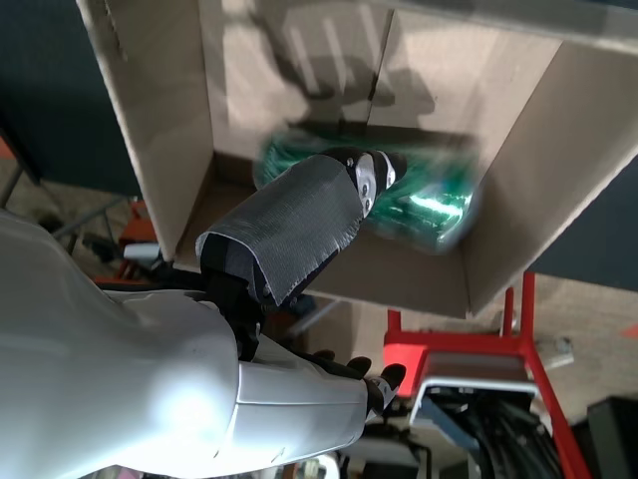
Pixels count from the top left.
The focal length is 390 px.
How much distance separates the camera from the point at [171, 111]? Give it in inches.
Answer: 9.5 in
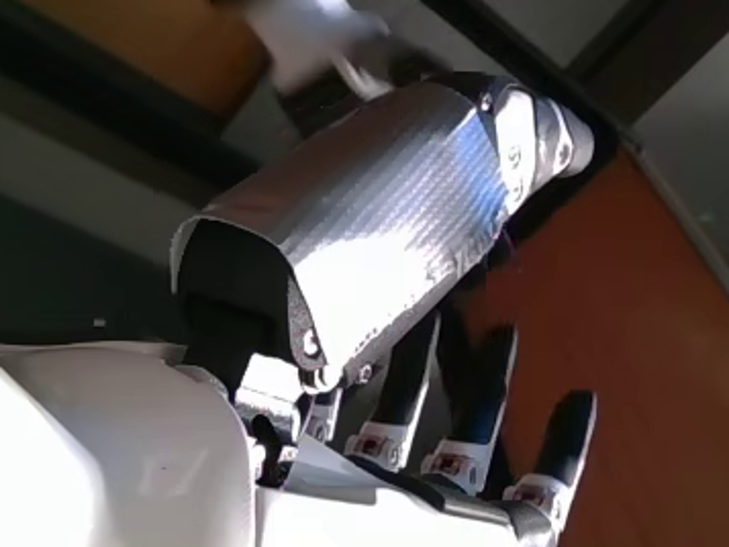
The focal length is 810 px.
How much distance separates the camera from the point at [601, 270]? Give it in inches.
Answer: 30.7 in
